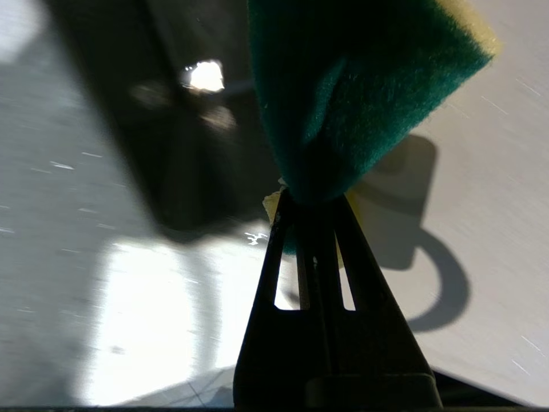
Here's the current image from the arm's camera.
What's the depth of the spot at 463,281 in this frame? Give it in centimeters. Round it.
24 cm
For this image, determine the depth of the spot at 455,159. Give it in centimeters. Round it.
20 cm
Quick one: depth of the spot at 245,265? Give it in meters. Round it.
0.21 m
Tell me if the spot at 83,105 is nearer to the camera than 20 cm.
yep
